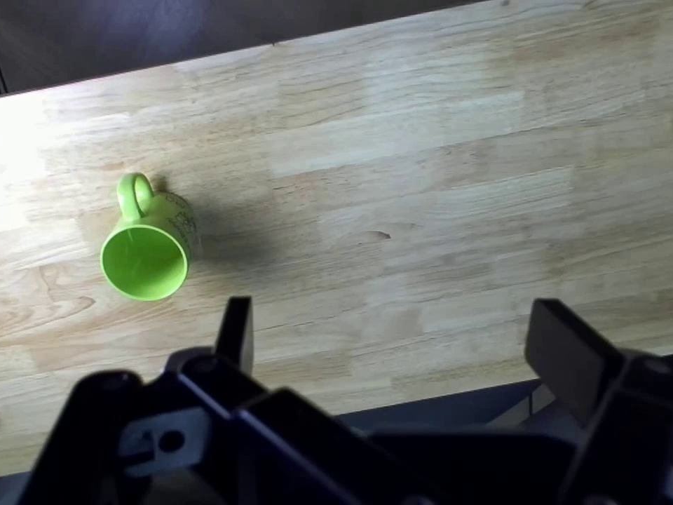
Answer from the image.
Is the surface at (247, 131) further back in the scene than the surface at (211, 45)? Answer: Nope.
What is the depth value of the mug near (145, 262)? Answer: 56.4 cm.
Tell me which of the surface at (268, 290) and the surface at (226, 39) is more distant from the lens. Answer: The surface at (226, 39).
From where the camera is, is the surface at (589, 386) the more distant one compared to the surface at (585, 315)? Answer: Nope.
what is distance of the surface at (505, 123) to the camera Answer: 58.0 cm.
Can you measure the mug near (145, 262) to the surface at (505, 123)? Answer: 42.8 cm.
